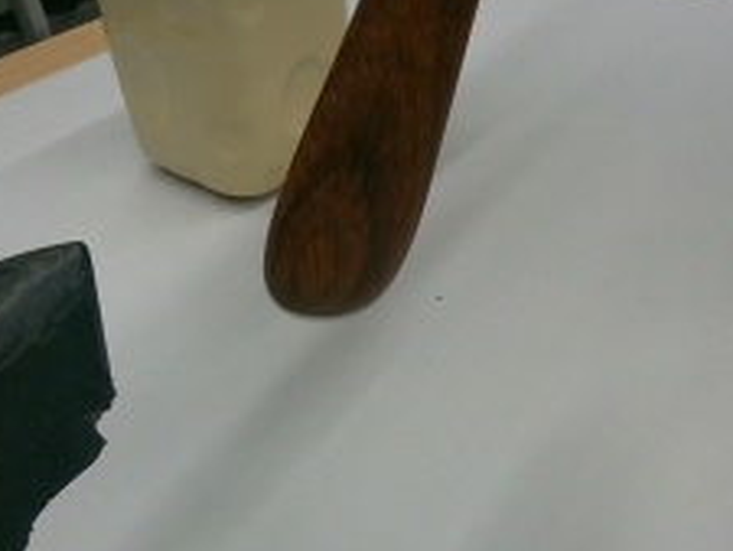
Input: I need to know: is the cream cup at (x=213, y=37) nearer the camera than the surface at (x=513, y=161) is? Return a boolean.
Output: True
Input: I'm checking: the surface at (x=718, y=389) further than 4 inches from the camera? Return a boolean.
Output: True
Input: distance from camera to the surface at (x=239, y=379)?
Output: Maybe 0.24 metres.
